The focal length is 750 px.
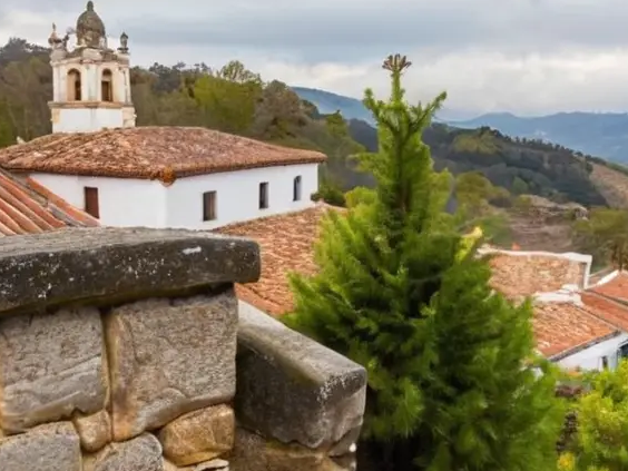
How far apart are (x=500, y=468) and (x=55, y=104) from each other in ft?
62.9

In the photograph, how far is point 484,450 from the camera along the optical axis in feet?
15.6

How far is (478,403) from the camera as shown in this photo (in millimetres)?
4716

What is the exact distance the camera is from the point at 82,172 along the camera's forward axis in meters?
17.2

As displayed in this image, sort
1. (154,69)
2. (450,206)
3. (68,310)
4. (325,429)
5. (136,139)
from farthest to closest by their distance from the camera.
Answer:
(154,69) → (136,139) → (450,206) → (325,429) → (68,310)

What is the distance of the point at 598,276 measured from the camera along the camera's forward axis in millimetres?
29513

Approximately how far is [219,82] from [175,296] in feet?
145

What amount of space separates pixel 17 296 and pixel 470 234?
4.29m

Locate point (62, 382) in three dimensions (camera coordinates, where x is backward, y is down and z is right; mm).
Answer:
(-1652, 326, -557)

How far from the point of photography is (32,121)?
38114mm

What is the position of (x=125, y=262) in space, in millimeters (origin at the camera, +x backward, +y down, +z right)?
(-1701, 61, -431)

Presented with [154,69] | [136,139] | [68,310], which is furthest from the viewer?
[154,69]

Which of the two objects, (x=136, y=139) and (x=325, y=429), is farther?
(x=136, y=139)

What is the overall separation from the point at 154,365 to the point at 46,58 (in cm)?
5614

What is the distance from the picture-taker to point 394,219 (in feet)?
17.2

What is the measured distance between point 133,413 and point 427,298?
3.65 metres

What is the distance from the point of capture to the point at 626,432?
6.95 metres

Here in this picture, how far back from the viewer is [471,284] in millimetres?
5097

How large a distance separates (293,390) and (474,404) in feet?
9.76

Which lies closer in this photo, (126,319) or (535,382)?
(126,319)

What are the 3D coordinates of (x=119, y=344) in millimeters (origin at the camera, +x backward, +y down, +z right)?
(-1732, 254, -452)

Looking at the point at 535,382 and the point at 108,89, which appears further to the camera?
the point at 108,89

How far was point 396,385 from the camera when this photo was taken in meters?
4.81
